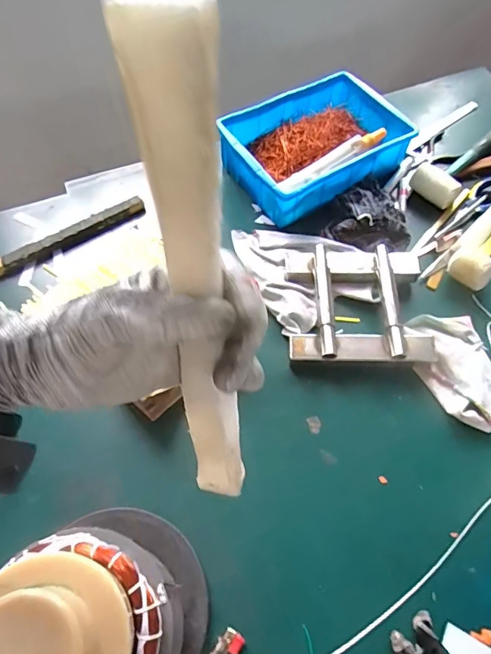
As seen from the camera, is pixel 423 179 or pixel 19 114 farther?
pixel 19 114

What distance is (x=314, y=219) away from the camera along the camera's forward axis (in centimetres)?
74.4

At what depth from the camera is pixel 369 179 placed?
0.783m

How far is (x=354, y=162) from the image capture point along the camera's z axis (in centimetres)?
72.9

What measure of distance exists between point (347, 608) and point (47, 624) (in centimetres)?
33.7

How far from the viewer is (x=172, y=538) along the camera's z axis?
0.505m

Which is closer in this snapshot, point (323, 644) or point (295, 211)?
point (323, 644)

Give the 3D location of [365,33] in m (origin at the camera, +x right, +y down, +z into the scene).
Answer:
(0.428, -1.047, 1.634)

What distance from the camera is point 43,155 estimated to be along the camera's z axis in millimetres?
1510

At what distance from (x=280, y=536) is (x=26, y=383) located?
40.2cm

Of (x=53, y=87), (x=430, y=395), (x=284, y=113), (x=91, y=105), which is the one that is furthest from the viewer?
(x=91, y=105)

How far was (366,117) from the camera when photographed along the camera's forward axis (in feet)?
2.772

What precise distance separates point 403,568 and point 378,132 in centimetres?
63.3

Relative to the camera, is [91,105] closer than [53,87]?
No

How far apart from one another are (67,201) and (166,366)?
623mm

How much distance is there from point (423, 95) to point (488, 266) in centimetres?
50.8

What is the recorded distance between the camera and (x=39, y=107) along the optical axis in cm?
133.0

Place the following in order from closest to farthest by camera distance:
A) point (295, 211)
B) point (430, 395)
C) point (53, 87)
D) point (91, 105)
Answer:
point (430, 395) < point (295, 211) < point (53, 87) < point (91, 105)

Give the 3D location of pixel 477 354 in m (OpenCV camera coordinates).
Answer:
(0.321, 0.038, 0.634)

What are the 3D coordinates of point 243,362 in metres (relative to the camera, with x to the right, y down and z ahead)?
(-0.001, 0.018, 0.236)

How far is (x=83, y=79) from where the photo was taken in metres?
1.308

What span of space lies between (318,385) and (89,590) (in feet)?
1.240

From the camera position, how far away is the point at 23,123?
4.502 ft
